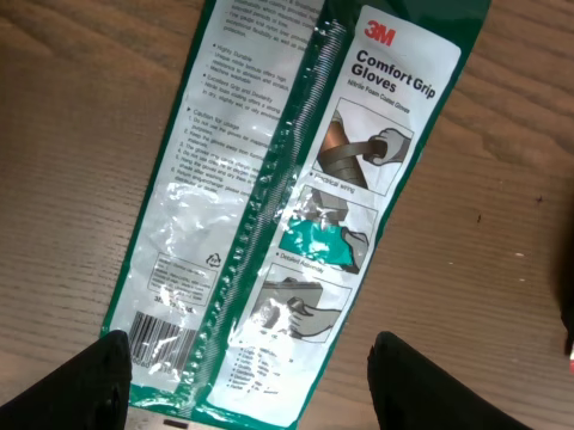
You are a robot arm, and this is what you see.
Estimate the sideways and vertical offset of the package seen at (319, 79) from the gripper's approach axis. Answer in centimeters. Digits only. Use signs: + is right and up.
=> (3.7, 4.8)
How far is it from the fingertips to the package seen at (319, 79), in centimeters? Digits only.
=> 14.8
